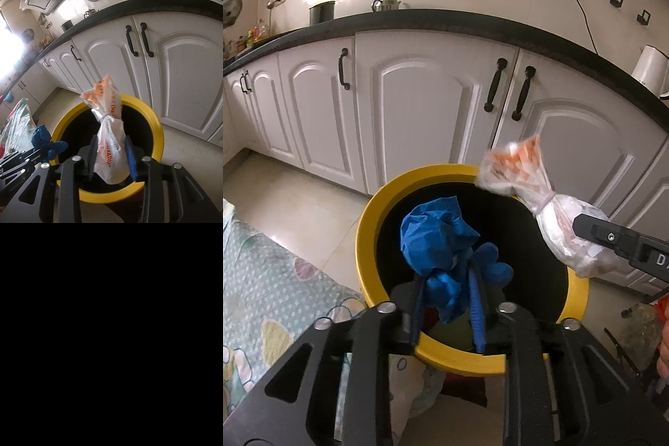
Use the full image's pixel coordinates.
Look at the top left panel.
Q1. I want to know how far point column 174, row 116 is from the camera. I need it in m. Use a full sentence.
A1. Point column 174, row 116 appears at a camera distance of 0.48 meters.

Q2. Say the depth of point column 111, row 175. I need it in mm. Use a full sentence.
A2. Point column 111, row 175 has a depth from the camera of 115 millimeters.

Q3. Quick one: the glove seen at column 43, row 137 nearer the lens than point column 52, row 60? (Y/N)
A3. Y

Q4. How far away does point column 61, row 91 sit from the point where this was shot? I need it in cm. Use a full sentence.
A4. The estimated depth of point column 61, row 91 from the camera is 160 centimeters.

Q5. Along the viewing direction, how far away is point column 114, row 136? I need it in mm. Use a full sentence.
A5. The distance between the lens and point column 114, row 136 is 124 millimeters.

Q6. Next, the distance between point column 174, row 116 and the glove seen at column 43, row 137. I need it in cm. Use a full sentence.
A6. The glove seen at column 43, row 137 lies at a distance from point column 174, row 116 of about 56 centimeters.

